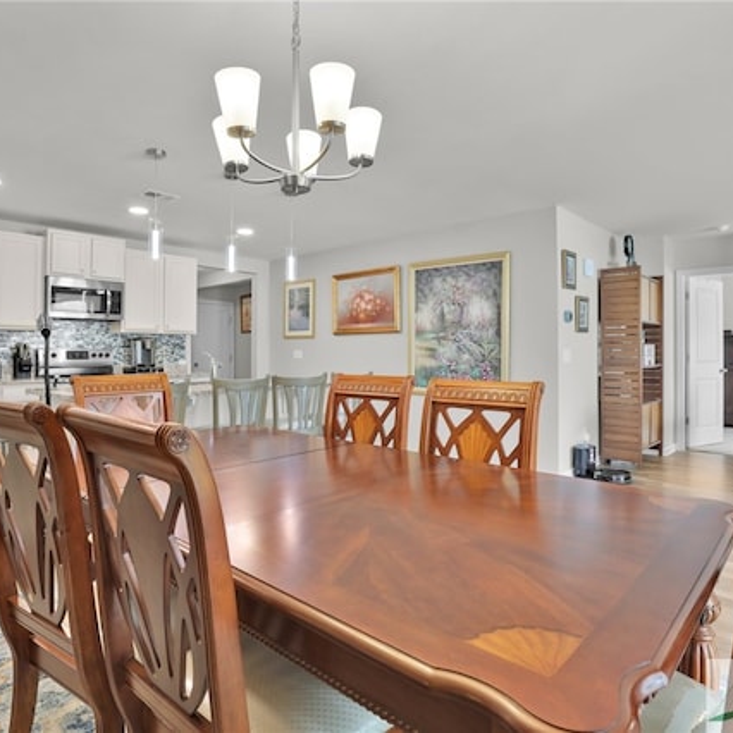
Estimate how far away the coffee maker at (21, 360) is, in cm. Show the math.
Opposite edges: (21, 342), (24, 378)
Physical size ≈ 33.7 cm
Size in pixels = √((24 − 21)² + (378 − 342)²) = 36 px
Focal length ≈ 520 px
Distance from the camera = focal length × physical size / size in pixels = 520 × 33.7 / 36 = 486.8 cm
